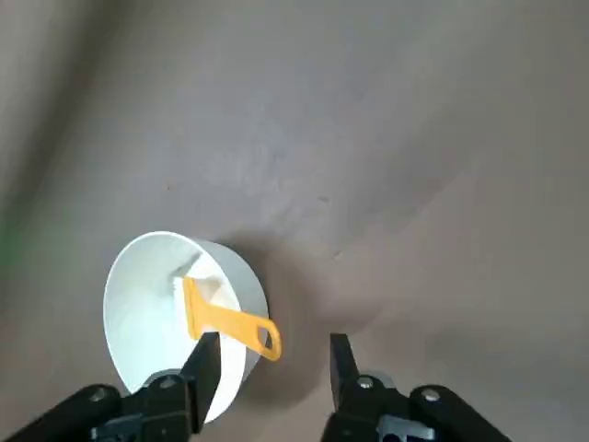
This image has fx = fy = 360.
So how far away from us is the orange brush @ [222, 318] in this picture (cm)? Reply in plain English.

I'd say 20 centimetres.

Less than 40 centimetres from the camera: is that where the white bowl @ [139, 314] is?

yep

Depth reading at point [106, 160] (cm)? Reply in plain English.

30 centimetres from the camera.

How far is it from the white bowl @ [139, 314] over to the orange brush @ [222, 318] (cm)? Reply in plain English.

The distance is about 9 centimetres.

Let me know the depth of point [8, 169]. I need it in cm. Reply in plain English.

It's roughly 38 centimetres from the lens.

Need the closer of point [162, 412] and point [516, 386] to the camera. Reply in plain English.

Going with point [162, 412].

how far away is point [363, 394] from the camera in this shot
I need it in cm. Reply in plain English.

10 centimetres from the camera.

